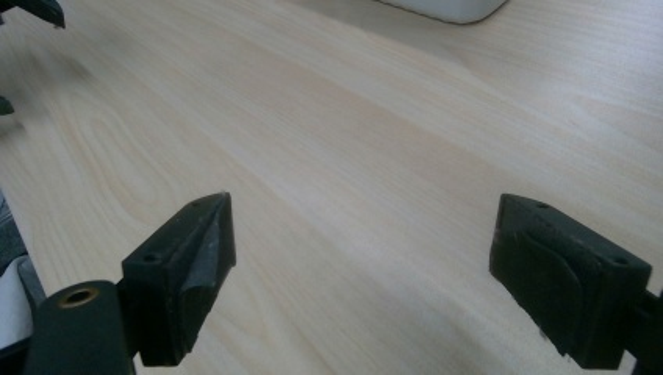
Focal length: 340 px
The distance between the camera and pixel x=343, y=47 comes out to 23.9 centimetres.
The distance between the camera and pixel x=513, y=222 comes out to 8.6 centimetres.
The distance between the camera and pixel x=336, y=277 comes out to 14.7 centimetres.
The distance between the camera and pixel x=105, y=158 comes out to 21.4 centimetres.
The distance between the camera and pixel x=108, y=202 comes out to 19.3 centimetres.
The distance between the camera and pixel x=49, y=164 comes out to 22.0 centimetres.
In this image, the depth of pixel x=172, y=185 is roughly 19.2 centimetres.
